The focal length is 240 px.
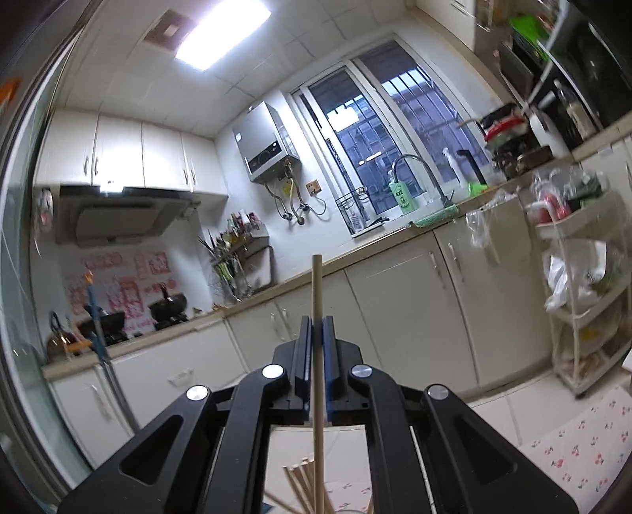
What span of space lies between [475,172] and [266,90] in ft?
5.678

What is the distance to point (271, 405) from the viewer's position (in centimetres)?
6.7

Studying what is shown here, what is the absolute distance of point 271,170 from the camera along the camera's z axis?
1.563 m

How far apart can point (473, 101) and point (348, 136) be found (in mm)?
945

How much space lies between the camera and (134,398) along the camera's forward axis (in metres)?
0.663

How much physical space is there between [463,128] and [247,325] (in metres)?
1.824

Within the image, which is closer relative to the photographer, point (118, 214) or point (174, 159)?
point (118, 214)

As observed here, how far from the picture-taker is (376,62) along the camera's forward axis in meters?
1.405

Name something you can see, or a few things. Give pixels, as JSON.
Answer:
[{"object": "white shelf rack", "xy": [585, 301]}]

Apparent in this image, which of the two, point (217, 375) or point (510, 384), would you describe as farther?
point (217, 375)

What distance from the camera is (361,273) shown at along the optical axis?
936mm

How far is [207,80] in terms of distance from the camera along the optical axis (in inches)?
49.54

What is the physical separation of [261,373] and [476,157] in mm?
1699

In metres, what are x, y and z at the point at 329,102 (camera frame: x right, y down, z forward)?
(0.092, -1.288, 1.620)

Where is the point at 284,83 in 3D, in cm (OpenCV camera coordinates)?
(-27.5, -151.1, 160.7)

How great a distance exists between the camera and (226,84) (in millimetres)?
1402

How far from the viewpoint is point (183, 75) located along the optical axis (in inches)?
43.48

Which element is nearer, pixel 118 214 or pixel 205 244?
pixel 118 214
